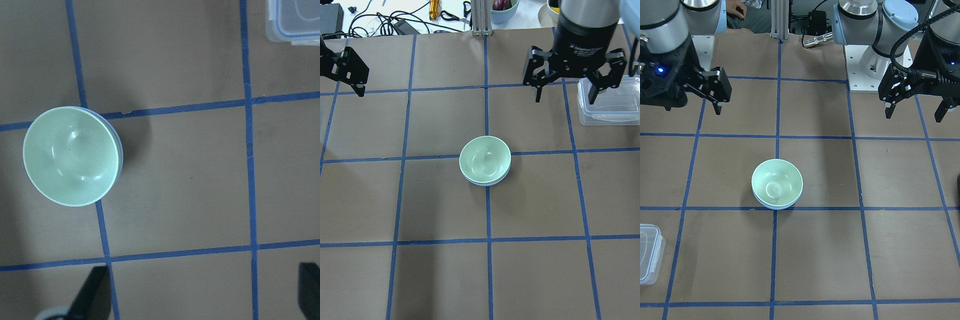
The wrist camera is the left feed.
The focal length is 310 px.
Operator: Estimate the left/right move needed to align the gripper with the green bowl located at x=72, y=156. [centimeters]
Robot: left: 17.7
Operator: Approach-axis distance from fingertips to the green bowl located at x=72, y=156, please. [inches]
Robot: 12.6
